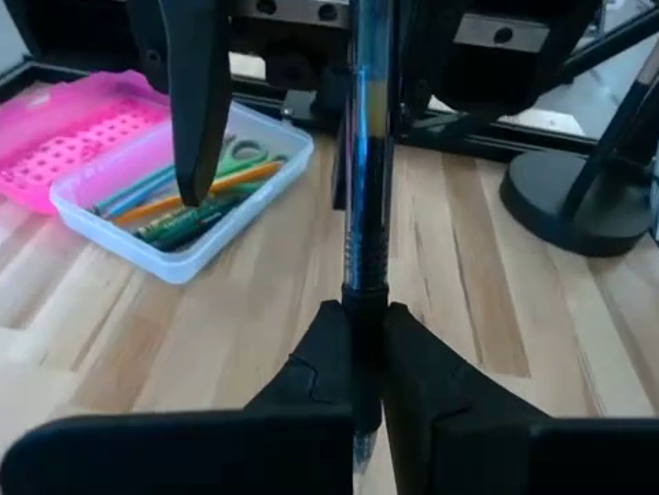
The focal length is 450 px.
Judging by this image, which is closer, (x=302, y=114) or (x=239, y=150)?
(x=239, y=150)

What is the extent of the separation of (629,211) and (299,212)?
35.8 cm

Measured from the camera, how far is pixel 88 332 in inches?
11.94

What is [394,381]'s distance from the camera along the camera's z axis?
8.5 centimetres

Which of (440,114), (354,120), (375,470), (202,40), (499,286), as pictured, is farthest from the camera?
(440,114)

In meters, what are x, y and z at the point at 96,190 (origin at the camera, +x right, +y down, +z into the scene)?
(-0.195, -0.048, 0.373)

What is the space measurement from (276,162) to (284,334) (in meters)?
0.194

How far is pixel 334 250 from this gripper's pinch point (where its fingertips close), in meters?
0.289

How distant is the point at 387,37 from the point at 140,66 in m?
0.115

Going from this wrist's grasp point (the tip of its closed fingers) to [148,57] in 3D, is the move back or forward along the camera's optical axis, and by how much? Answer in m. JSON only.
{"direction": "forward", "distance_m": 0.037}

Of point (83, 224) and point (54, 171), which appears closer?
point (83, 224)

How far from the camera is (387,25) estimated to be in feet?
0.277

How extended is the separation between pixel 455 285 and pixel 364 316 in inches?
12.21

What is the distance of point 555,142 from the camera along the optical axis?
0.595 m

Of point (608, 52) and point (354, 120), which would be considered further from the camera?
point (608, 52)

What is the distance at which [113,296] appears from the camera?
327 mm

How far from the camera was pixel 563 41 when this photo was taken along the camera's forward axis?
0.147m

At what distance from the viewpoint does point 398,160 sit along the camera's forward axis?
1.724ft

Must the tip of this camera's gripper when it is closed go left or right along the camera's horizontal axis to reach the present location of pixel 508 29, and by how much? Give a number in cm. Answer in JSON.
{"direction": "right", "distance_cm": 4.9}

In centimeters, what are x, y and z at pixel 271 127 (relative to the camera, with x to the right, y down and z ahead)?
(-6.2, -12.8, 47.5)

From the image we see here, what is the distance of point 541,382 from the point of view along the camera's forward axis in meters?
0.326

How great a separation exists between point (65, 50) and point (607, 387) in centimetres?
39.3

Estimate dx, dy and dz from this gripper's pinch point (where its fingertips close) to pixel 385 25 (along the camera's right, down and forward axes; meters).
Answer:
(-0.001, -0.062, -0.025)

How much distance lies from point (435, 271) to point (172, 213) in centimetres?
23.7

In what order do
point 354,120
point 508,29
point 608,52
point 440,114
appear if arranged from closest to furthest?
1. point 354,120
2. point 508,29
3. point 608,52
4. point 440,114

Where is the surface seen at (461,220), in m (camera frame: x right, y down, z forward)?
(0.138, -0.028, 0.461)

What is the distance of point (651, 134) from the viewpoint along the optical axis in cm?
50.7
